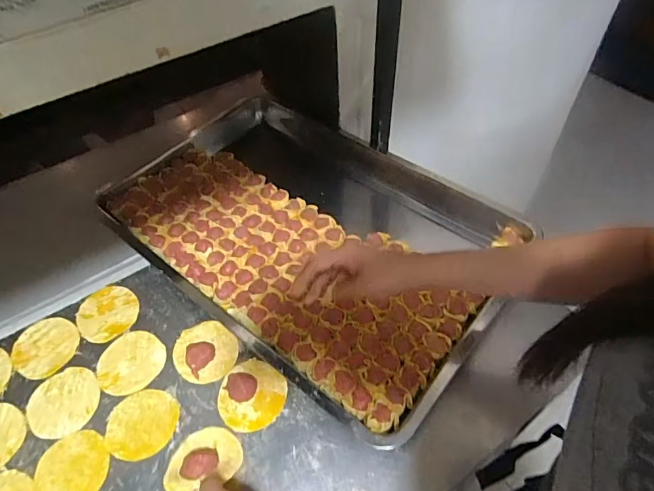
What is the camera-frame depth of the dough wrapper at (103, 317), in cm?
61.9
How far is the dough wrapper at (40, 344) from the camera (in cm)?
58.8
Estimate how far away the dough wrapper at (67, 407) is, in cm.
54.0
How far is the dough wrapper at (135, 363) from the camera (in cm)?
56.9
